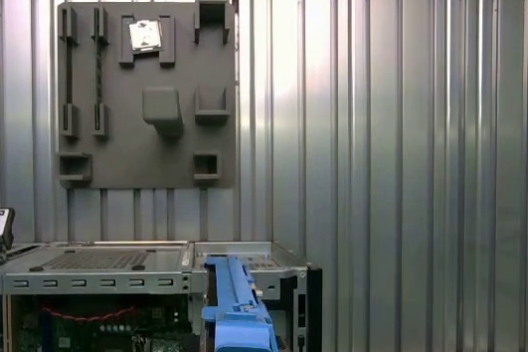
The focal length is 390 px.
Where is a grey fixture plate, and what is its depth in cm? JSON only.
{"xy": [146, 92], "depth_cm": 32.3}
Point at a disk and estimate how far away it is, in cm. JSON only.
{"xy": [237, 342], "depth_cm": 12.1}
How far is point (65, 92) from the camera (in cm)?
44.5
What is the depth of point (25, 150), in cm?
46.9
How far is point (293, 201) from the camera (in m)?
0.48
